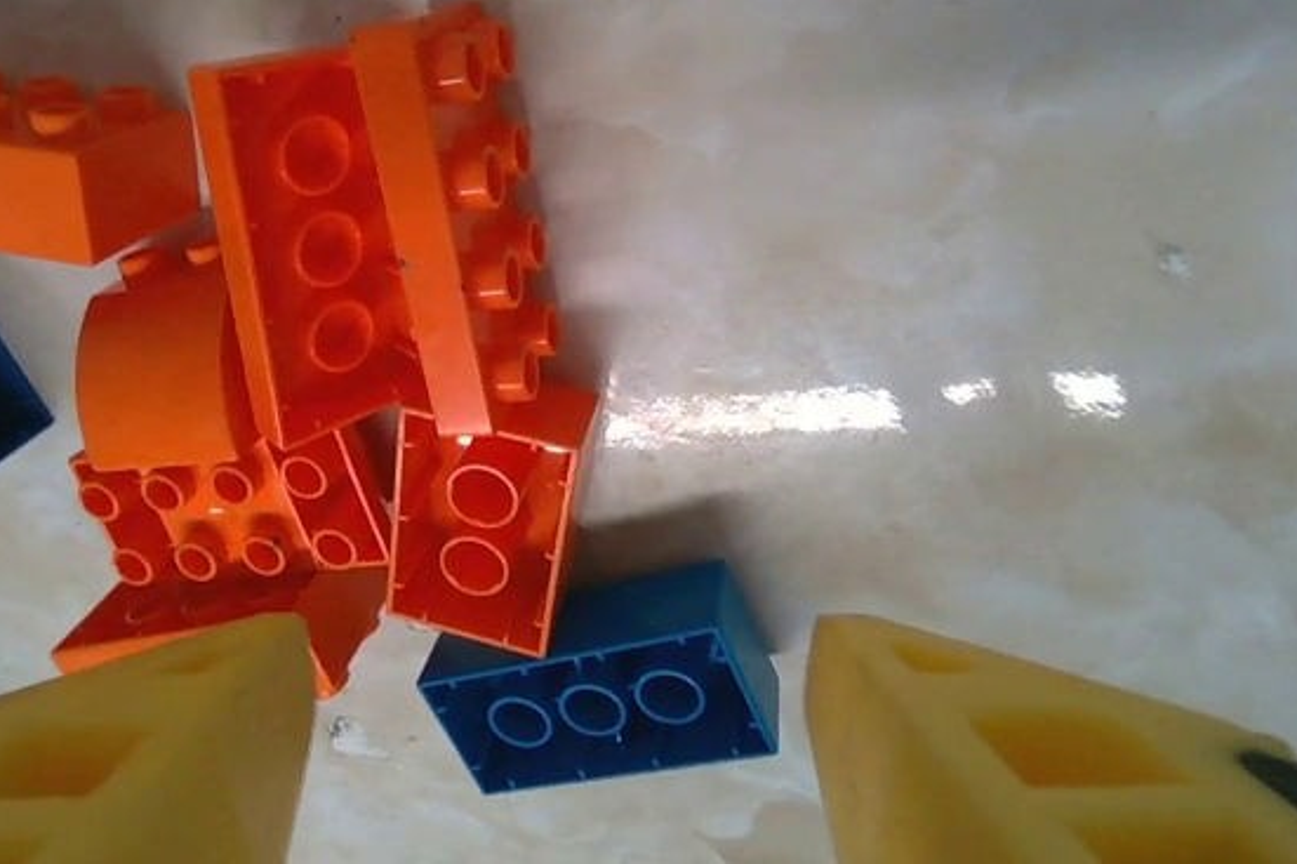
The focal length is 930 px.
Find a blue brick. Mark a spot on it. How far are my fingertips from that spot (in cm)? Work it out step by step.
Where the fingertips would meet: pixel (562, 659), depth ≈ 9.3 cm
Blue brick: pixel (653, 681), depth ≈ 17.5 cm
Forward = object depth - fingertip depth = 17.5 - 9.3 = 8.2 cm
Right of the fingertips ≈ 1.8 cm
Down from the fingertips ≈ 3.5 cm
Straight-line distance = sqrt(forward^2 + right^2 + down^2) = sqrt(8.2^2 + 1.8^2 + 3.5^2) = 9.1 cm
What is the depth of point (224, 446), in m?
0.16
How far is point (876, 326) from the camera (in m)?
0.16
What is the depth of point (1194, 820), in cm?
5.7
